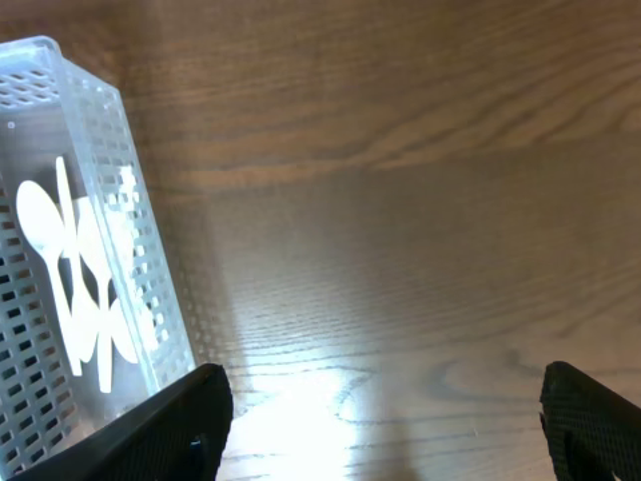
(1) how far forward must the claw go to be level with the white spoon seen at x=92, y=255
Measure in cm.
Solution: 24.2 cm in the pointing direction.
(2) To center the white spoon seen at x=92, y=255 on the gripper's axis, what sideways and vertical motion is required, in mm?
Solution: It's 236 mm left and 89 mm down.
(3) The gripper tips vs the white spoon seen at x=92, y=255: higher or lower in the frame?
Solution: In the frame, the gripper tips appear lower than the white spoon seen at x=92, y=255.
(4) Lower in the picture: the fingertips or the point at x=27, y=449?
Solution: In the picture, the point at x=27, y=449 appears lower than the fingertips.
